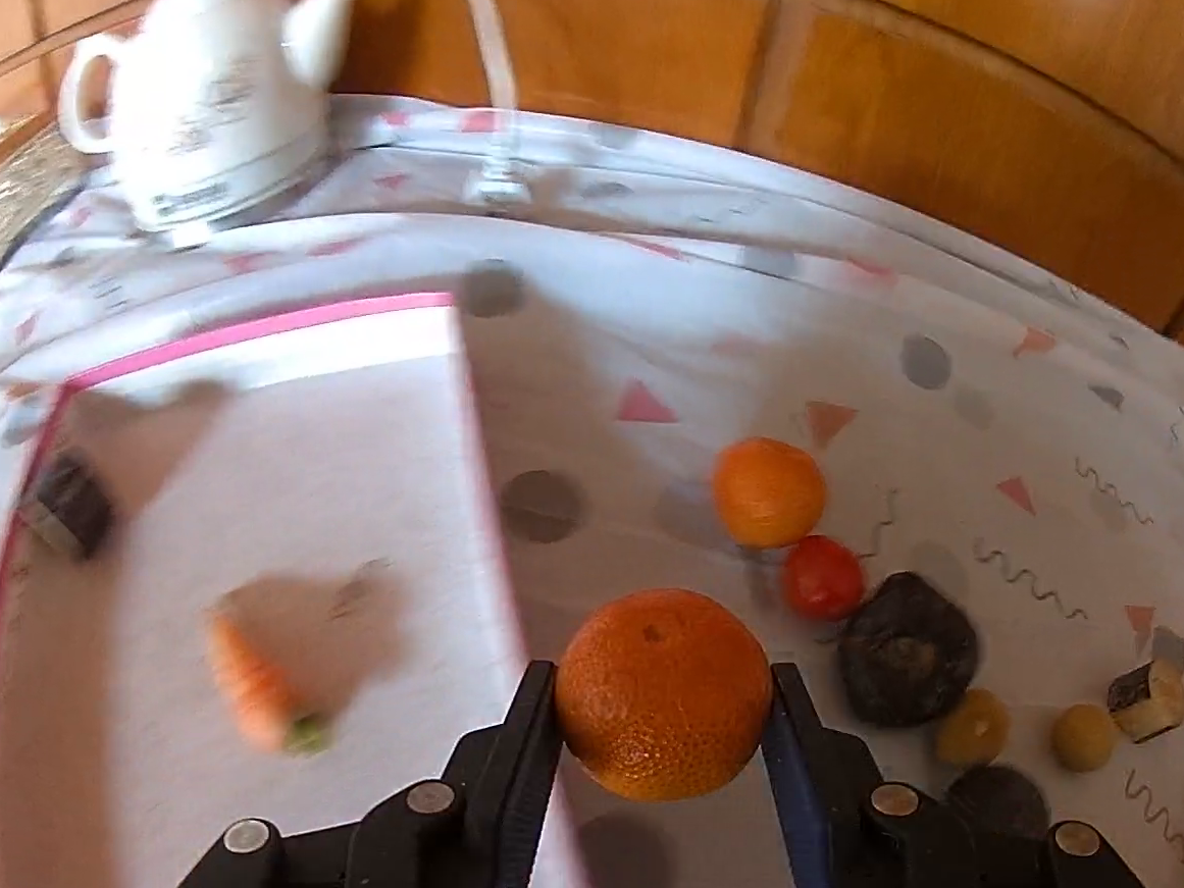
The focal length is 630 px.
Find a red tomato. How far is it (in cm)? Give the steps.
Position in the image: (821, 577)
Opposite edges: (793, 547), (850, 613)
Size in pixels = √((850 - 793)² + (613 - 547)²) = 87 px
Real size ≈ 2.9 cm
Distance from the camera = focal length · real size / size in pixels = 630 · 2.9 / 87 = 21.0 cm
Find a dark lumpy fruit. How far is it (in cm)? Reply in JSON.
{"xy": [909, 649], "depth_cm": 18.3}
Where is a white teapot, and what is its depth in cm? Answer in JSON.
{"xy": [205, 100], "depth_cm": 22.1}
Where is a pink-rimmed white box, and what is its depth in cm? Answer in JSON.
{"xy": [255, 517], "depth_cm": 18.6}
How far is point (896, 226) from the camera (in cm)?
36.7
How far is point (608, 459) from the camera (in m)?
0.231
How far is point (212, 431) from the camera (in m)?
0.203
